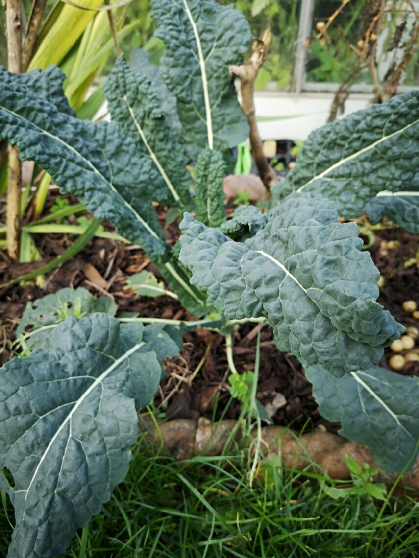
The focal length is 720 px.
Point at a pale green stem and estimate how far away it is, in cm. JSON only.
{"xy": [255, 410], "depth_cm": 80.8}
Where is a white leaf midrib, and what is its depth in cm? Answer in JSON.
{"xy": [79, 403], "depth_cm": 70.4}
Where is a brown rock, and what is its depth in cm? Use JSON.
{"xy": [243, 184], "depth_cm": 116.1}
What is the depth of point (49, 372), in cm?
69.9
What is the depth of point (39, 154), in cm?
72.3
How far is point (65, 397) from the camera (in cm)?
70.1
